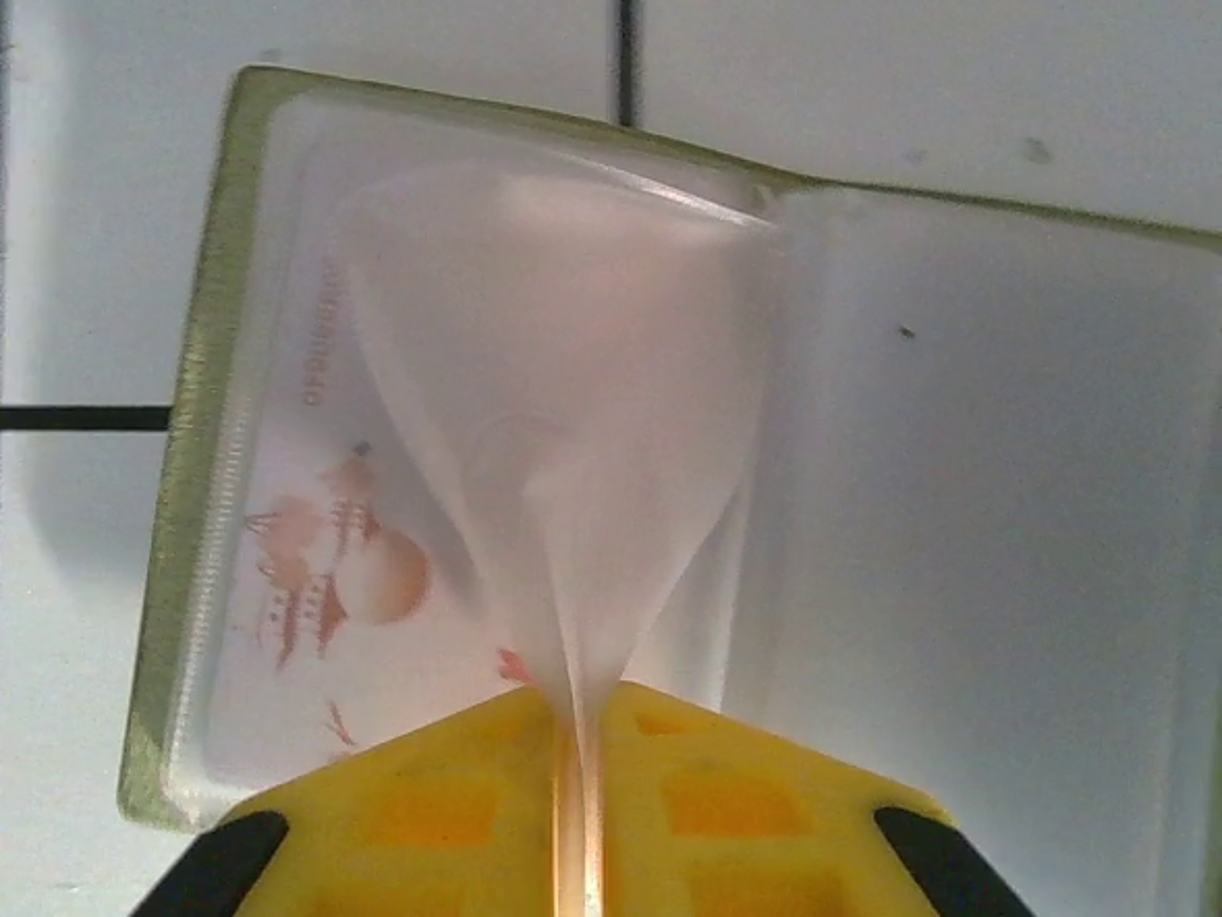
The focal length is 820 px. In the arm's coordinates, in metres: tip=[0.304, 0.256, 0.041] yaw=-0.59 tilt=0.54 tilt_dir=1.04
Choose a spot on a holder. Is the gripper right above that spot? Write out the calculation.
Holder: pixel (206, 440)
Going straight down, the gripper lands at: (581, 671)
Gap right in the picture ≈ -0.054 m
Gap up in the picture ≈ 0.035 m
Picture right, in the arm's axes = (cos(yaw), sin(yaw)) = (cos(-0.59), sin(-0.59)) = (0.831, -0.556)
Picture up, in the arm's axes = (-sin(yaw), cos(yaw)) = (0.556, 0.831)
Move = gap right · picture right + gap up · picture up = -0.054 · (0.831, -0.556) + 0.035 · (0.556, 0.831) = (-0.025, 0.059) m
New position = tip + move = (0.304, 0.256) + (-0.025, 0.059) = (0.279, 0.315) m
Length of the move = √((-0.025)² + 0.059²) = 0.064 m
Lined up (within 0.02 m)? 0.064 ≥ 0.02, so no
